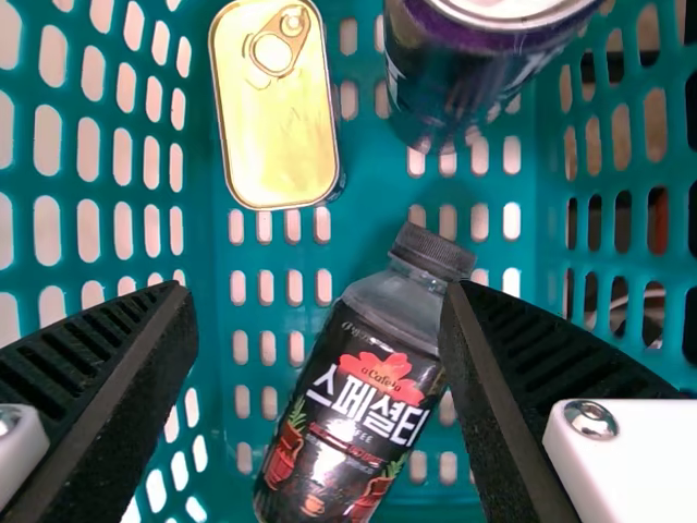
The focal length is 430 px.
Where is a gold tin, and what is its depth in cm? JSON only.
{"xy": [272, 84], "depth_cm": 20.2}
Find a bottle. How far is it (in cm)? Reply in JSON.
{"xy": [371, 381], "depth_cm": 18.6}
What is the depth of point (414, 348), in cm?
18.5
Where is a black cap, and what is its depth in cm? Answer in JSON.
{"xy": [425, 250], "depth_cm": 19.7}
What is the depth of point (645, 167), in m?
0.155
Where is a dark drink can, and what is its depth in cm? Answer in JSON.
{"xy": [463, 57], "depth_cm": 10.6}
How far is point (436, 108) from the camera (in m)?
0.154
